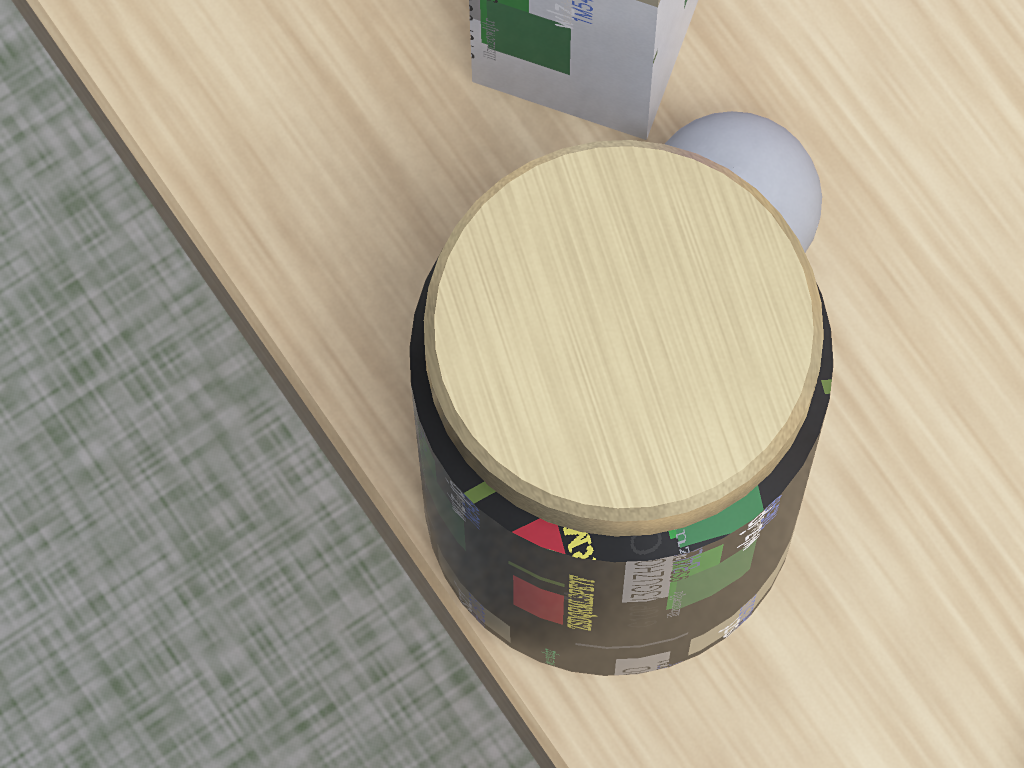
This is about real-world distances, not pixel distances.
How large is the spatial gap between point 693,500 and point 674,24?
161mm

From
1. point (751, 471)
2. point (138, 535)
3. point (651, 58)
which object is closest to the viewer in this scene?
point (751, 471)

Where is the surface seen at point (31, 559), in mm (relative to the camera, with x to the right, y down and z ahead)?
(-207, 75, 1621)

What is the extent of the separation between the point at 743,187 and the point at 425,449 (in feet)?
0.264

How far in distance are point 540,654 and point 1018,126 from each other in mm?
164

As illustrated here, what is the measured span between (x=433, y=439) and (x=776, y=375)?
67mm

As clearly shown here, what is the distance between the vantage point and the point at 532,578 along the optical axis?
0.734 m

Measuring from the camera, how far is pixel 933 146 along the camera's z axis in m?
0.843

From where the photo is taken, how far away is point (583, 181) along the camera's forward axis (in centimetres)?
70.6

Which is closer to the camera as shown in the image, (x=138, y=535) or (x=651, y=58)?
(x=651, y=58)

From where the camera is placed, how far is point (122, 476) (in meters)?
1.631

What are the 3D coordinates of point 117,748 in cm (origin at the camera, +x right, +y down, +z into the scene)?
(-16.7, 15.4, 159.7)

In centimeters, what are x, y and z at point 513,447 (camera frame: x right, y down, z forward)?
(0.0, 1.2, 69.1)

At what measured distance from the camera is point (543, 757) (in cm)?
81.5

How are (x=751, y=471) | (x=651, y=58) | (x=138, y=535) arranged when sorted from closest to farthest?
1. (x=751, y=471)
2. (x=651, y=58)
3. (x=138, y=535)

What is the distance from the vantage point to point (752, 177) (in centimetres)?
80.0

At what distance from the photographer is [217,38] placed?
2.792 ft

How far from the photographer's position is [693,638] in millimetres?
785

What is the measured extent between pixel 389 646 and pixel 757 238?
922 mm

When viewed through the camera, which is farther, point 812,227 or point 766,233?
point 812,227

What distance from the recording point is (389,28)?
85.2cm

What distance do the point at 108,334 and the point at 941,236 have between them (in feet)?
2.811
